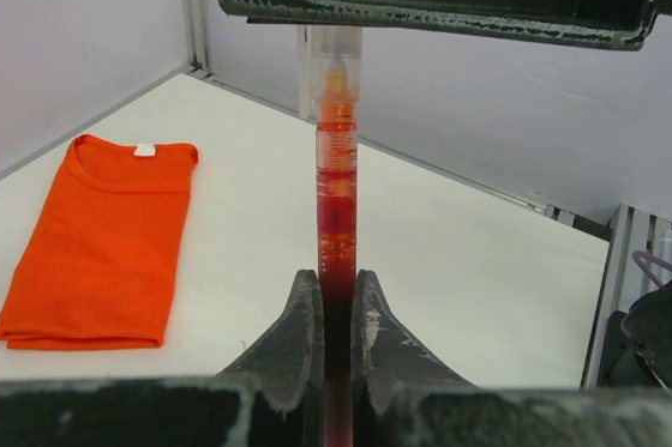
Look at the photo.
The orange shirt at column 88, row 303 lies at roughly 50 cm from the camera.
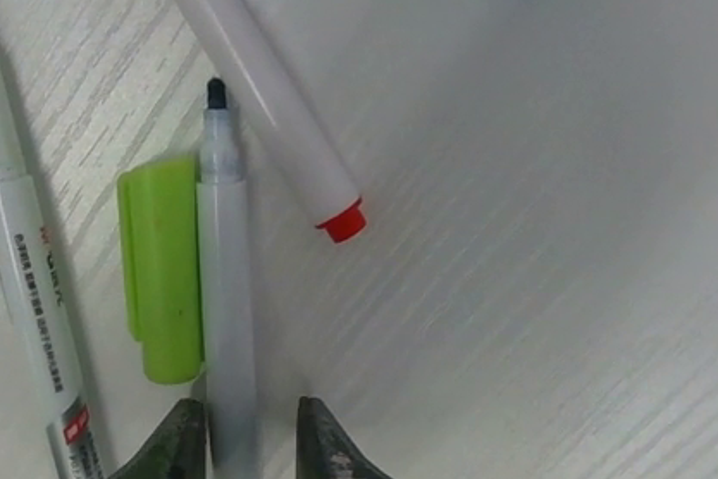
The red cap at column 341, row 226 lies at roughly 13 cm from the camera.
